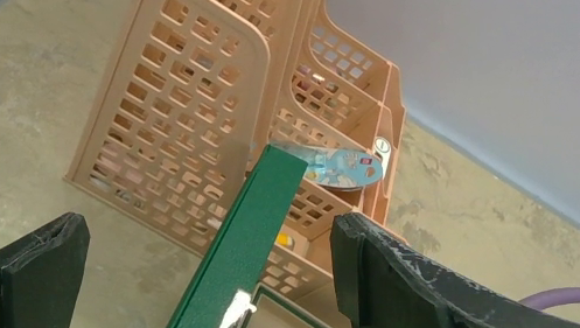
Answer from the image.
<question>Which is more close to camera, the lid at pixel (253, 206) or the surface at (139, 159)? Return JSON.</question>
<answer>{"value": "lid at pixel (253, 206)"}</answer>
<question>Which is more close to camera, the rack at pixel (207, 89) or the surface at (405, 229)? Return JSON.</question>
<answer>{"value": "rack at pixel (207, 89)"}</answer>
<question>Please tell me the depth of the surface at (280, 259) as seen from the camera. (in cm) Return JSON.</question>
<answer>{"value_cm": 45.3}</answer>
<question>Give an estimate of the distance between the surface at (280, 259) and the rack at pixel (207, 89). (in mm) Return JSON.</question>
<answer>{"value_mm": 192}</answer>
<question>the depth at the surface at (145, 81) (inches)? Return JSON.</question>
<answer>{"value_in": 12.8}</answer>
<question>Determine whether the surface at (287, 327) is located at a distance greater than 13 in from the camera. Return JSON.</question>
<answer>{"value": true}</answer>
